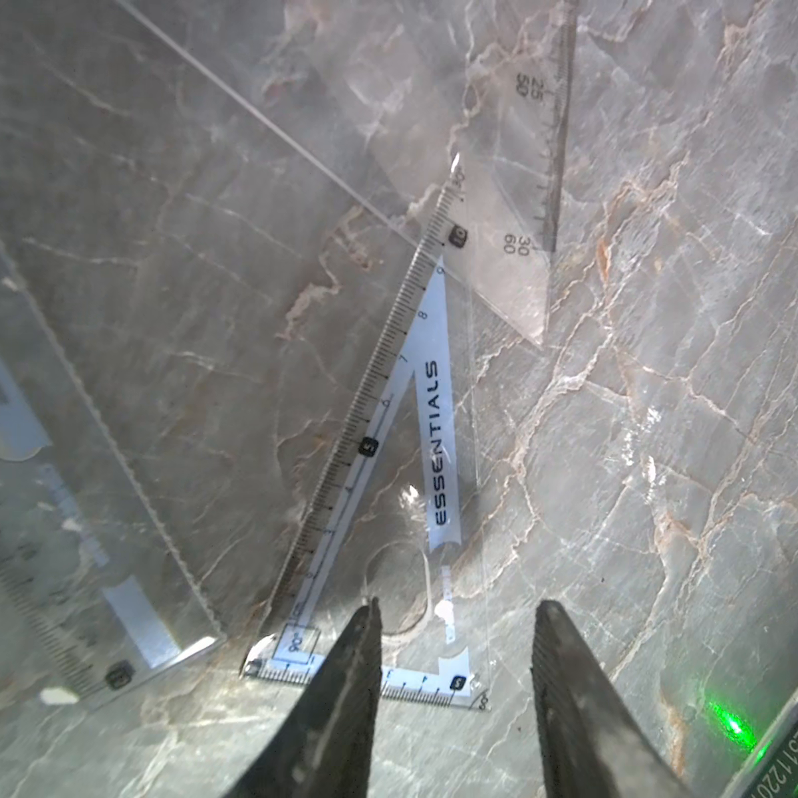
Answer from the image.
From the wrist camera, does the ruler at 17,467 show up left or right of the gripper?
Left
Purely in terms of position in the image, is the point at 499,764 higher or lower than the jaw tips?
Lower
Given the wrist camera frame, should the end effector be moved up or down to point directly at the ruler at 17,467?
Up
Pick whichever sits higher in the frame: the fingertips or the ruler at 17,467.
The ruler at 17,467
